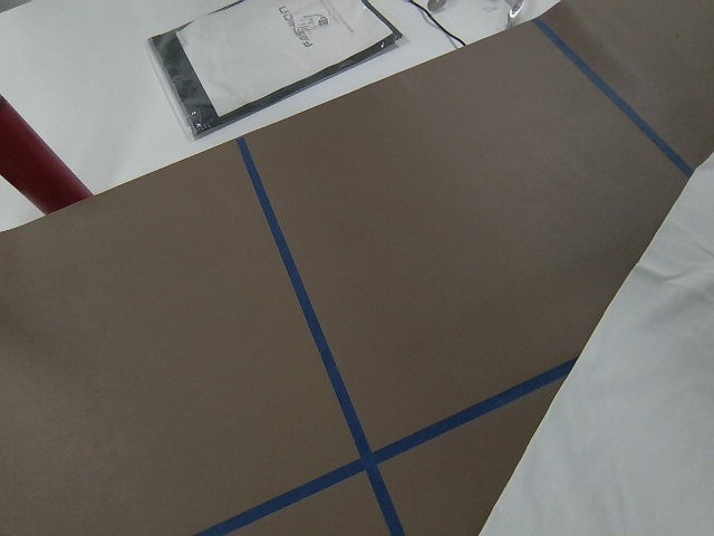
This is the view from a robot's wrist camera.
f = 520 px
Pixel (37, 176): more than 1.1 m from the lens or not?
No
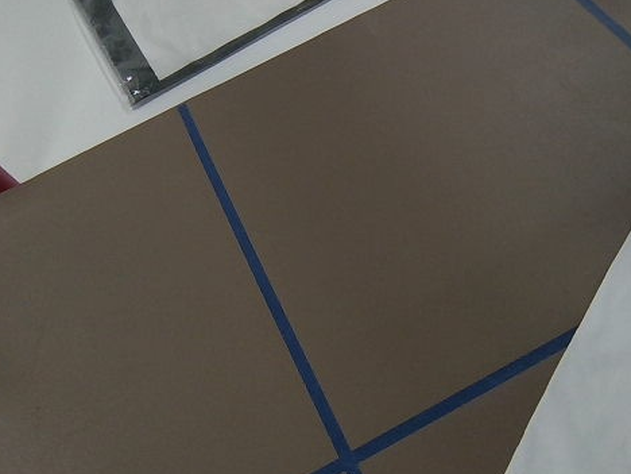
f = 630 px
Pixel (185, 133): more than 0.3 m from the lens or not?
Yes
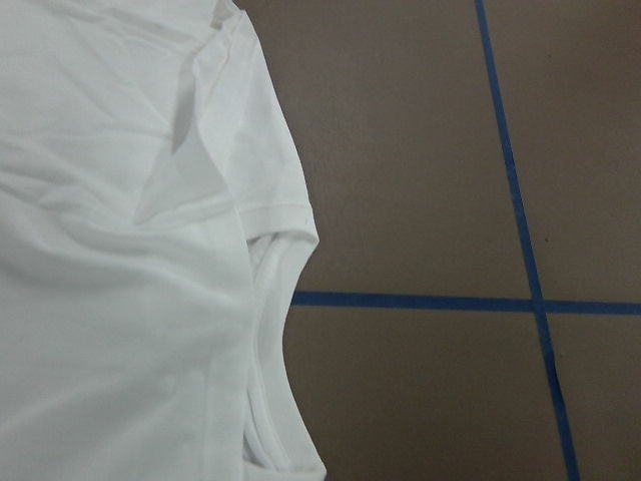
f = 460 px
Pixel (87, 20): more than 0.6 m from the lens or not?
No
